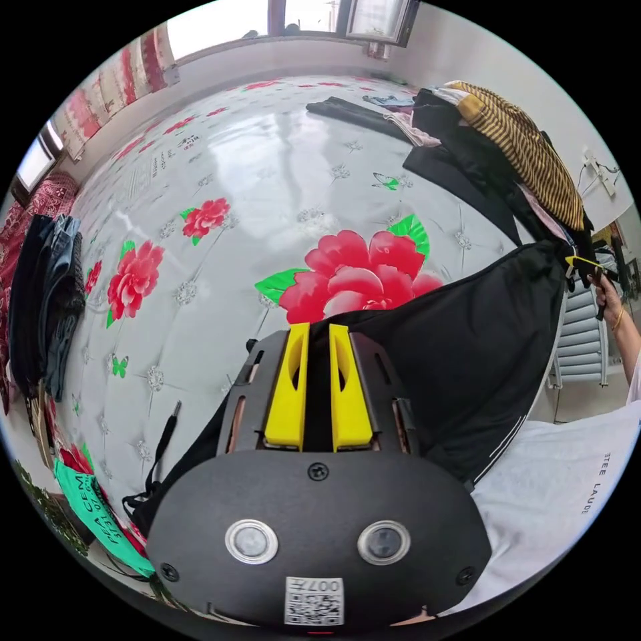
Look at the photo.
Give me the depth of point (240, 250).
22.9 centimeters

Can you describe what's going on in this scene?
A gripper with yellow fingers is held over a black piece of clothing on a pale, shiny cover printed with red flowers. More clothes are piled on the left and right, and a person's hand is visible at the right edge. Windows and a patterned curtain can be seen at the top of the room.

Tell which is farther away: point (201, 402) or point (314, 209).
point (314, 209)

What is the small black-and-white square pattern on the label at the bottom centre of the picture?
It is a QR code.

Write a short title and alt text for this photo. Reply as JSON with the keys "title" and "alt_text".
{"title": "Clothes on a Flowered Cover", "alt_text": "Fisheye view from a gripper with yellow fingers over a pale cover with large red flowers, with dark clothes lying around it."}

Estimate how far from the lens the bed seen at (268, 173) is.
26.3 centimeters

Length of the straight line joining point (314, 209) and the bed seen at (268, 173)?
13.2 centimeters

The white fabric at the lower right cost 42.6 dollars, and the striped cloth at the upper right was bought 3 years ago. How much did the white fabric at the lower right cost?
The white fabric cost 42.6 dollars.

